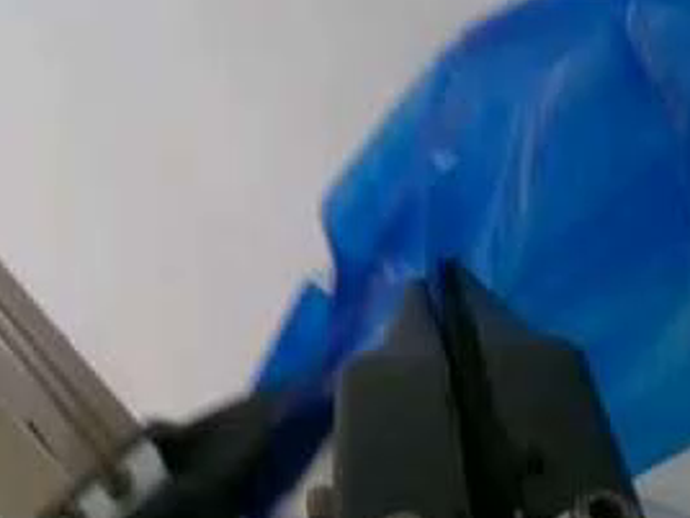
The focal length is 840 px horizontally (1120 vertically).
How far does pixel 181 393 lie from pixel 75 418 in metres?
2.85

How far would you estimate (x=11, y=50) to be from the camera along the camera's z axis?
686mm

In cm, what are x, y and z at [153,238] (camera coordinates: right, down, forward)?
(-15.9, -1.2, 70.0)

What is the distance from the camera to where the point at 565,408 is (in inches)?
4.19

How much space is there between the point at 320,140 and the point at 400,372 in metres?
0.46

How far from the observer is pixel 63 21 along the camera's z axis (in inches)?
25.24

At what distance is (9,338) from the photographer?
11.436 ft

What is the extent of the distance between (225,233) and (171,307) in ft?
0.35

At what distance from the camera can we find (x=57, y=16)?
0.64 meters

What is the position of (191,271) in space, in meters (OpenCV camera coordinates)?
(-0.126, 0.008, 0.693)

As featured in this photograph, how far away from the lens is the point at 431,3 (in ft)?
1.57

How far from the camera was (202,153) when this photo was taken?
2.055 feet

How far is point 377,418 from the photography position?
105 millimetres

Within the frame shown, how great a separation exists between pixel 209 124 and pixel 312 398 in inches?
18.44

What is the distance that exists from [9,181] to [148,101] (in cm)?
21.6

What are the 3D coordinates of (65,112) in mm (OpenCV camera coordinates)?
(-227, -89, 687)

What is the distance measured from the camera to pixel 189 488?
155 millimetres
